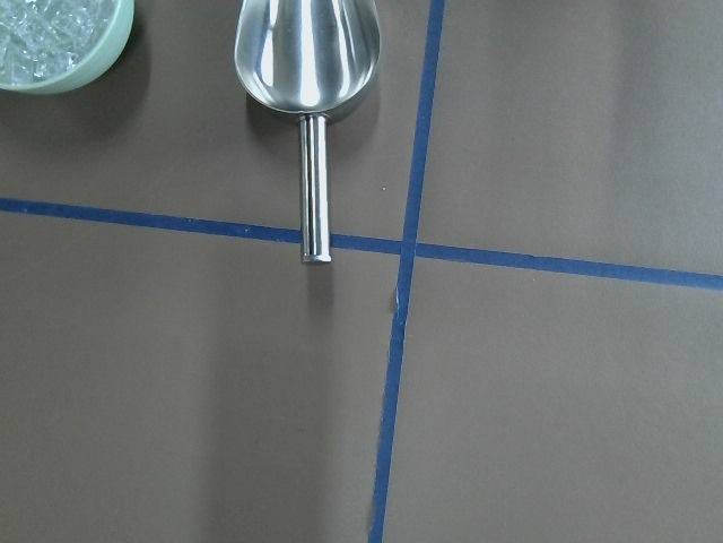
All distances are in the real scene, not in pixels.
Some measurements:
How far is the point at (454, 519) from the point at (35, 273)? 0.356 m
What's the distance to the point at (131, 359) from the camera position? 0.385 m
Checking: how far is the point at (454, 519) from my camera right now? 0.372 m
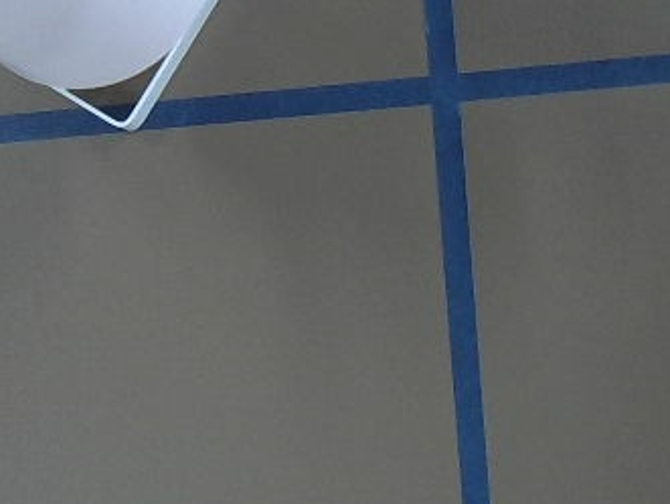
How far is the point at (658, 27) from the point at (219, 304)? 0.182 m
What's the distance to the point at (596, 201) from the camera position? 0.333 m
Checking: how far is the point at (622, 53) from my camera right now? 0.331 m
